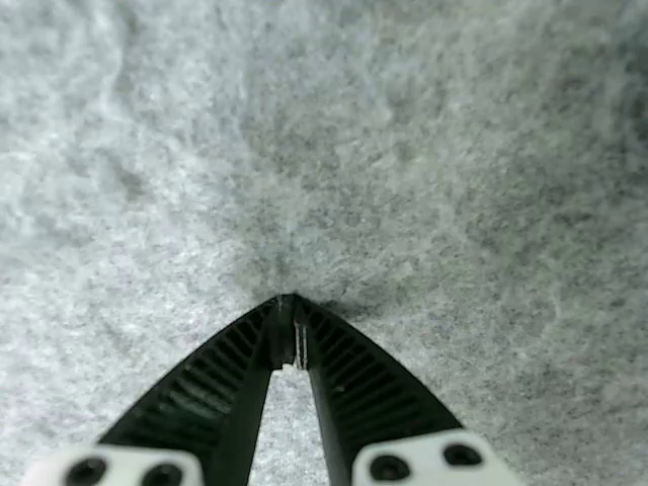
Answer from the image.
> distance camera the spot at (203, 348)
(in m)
It's roughly 0.106 m from the lens.
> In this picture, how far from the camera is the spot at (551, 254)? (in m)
Looks like 0.131 m.
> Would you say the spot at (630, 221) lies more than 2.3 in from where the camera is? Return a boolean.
True
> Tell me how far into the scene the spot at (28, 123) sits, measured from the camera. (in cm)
Roughly 11.0 cm from the viewpoint.
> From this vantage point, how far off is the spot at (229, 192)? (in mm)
The depth is 120 mm.
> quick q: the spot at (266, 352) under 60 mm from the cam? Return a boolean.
False
